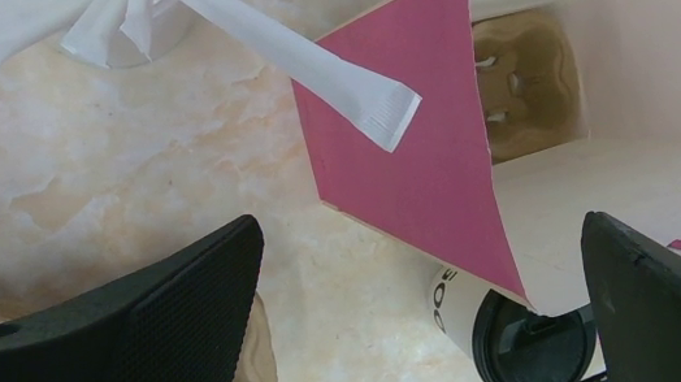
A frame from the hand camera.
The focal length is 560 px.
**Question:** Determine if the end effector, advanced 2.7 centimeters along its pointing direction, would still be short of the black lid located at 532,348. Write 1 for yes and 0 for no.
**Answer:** 1

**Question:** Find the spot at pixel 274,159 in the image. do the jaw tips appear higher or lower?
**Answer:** lower

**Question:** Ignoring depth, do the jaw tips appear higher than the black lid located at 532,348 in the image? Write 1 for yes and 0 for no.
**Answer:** 1

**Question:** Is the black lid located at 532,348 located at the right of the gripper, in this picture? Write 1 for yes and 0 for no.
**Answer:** 1

